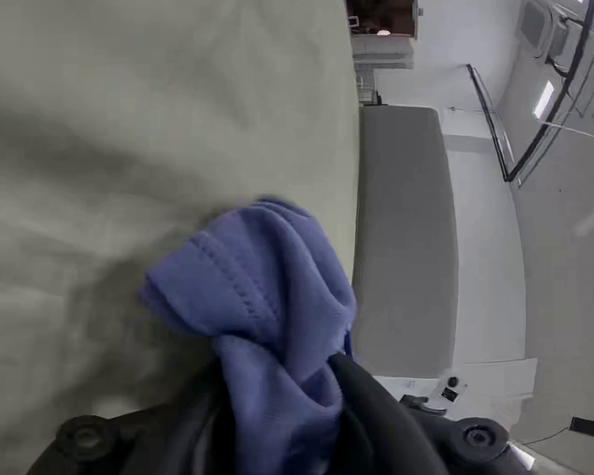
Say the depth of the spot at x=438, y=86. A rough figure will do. The depth is 640 cm.
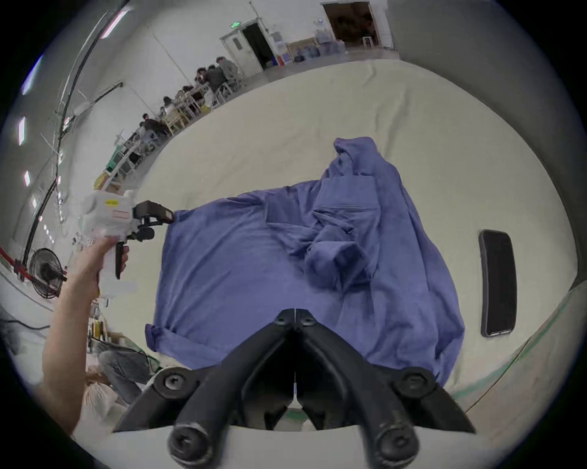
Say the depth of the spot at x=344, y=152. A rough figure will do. The depth is 29 cm.
